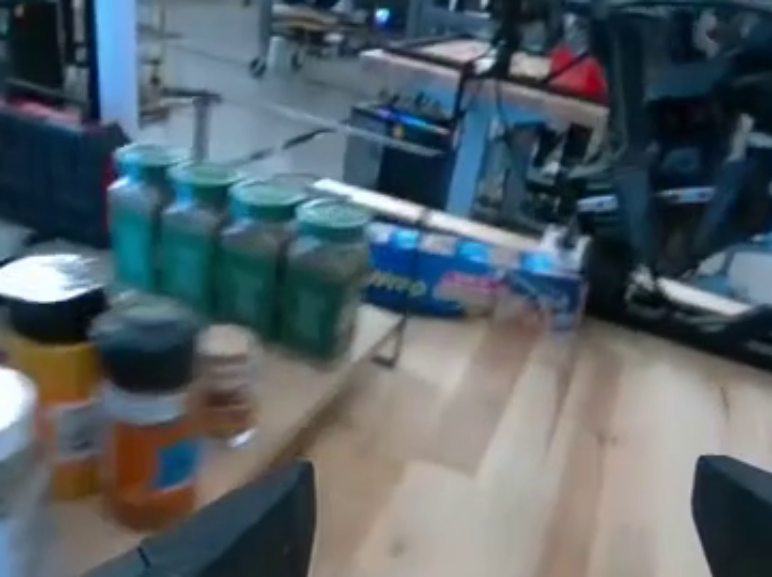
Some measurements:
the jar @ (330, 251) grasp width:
5 centimeters.
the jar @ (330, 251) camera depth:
43 centimeters.
